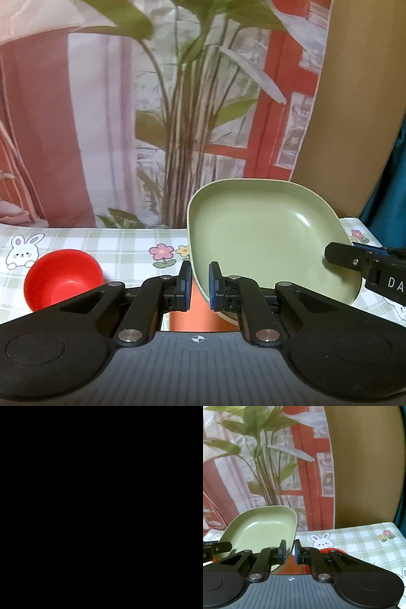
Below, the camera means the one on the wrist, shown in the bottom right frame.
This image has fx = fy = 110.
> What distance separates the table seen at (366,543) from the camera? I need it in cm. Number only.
35.1
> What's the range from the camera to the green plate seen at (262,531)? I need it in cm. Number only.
18.9
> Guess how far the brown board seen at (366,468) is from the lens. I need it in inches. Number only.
14.7
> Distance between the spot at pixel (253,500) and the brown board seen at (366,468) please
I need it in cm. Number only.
45.2
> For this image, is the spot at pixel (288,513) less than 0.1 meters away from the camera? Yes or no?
No.
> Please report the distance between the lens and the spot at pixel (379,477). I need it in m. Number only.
0.375
